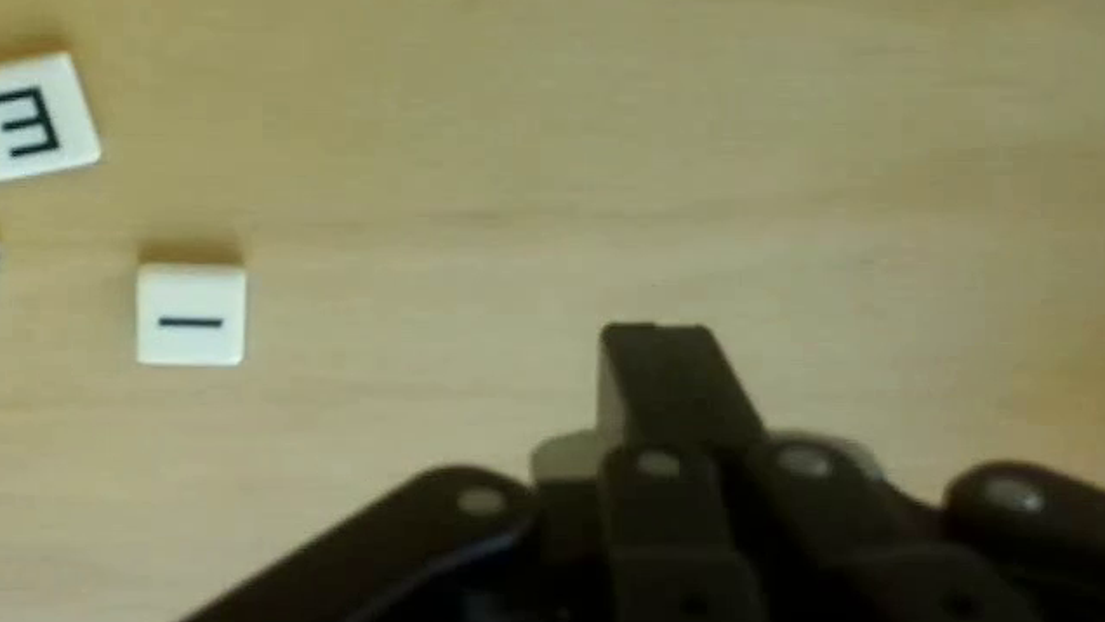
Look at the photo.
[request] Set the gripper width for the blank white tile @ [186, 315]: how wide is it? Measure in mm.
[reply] 19mm
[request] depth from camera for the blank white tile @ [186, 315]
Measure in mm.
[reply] 226mm
